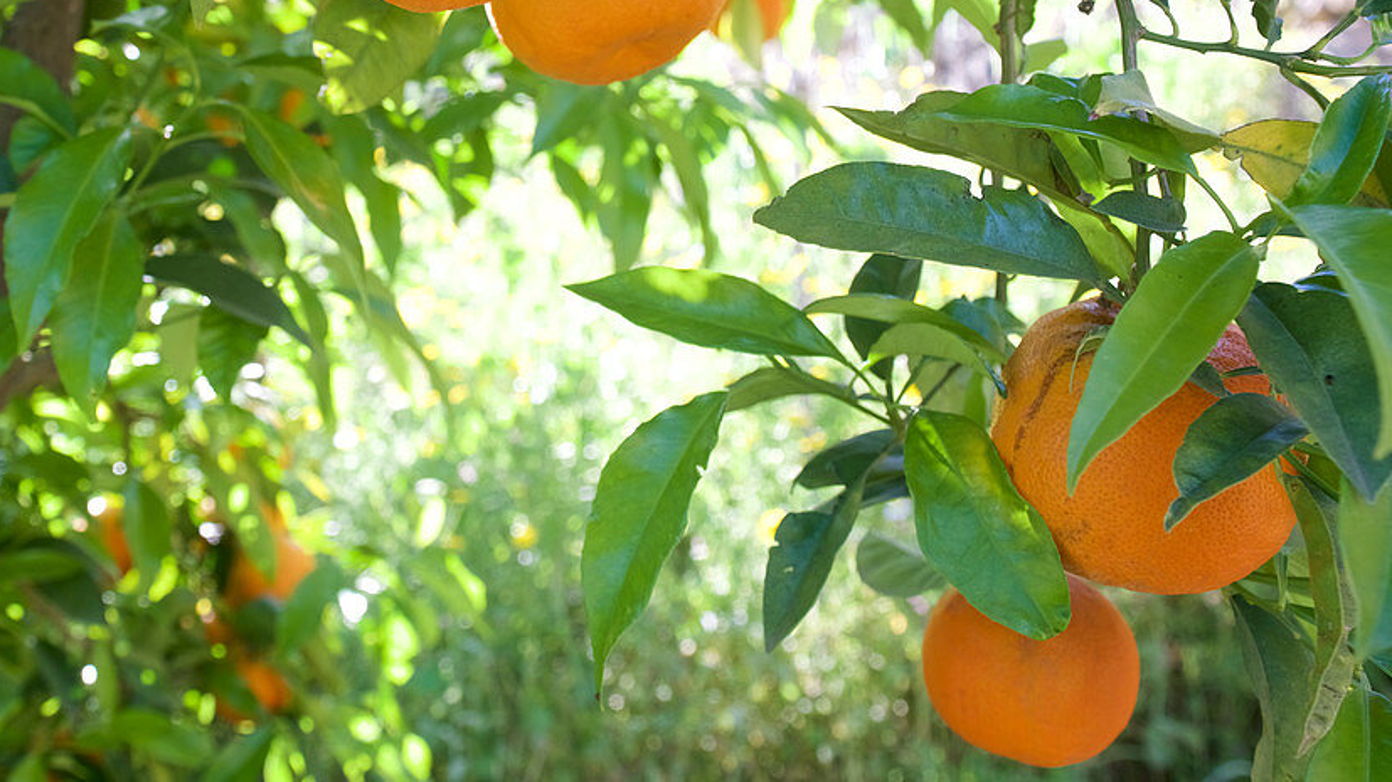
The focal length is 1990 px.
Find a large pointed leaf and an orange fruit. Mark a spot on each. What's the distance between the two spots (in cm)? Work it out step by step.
Large pointed leaf: pixel (929, 221), depth ~ 51.9 cm
Orange fruit: pixel (1131, 468), depth ~ 51.3 cm
Difference across the image ~ 8.2 cm
Depth difference = 51.9 - 51.3 = 0.6 cm
Straight-line distance = sqrt(difference across the image**2 + depth difference**2) = sqrt(8.2**2 + 0.6**2) = 8.2 cm
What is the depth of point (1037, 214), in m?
0.528
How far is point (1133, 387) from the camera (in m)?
0.450
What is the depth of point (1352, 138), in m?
0.479
